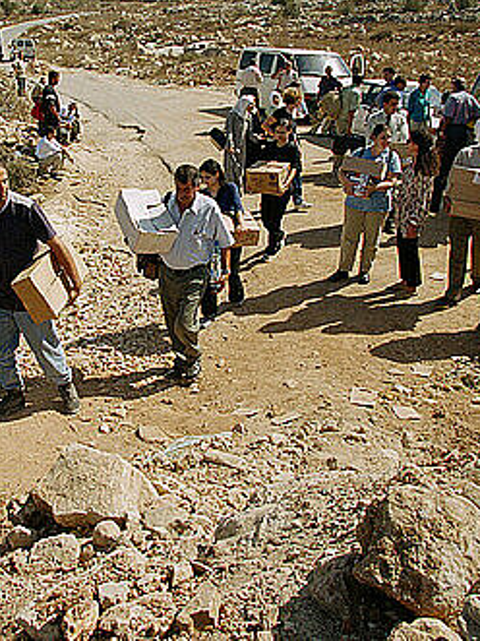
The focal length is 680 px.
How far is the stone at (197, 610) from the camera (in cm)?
243.8
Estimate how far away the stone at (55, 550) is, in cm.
305.1
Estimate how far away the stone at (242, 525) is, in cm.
314.6
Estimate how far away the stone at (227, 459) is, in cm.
420.5
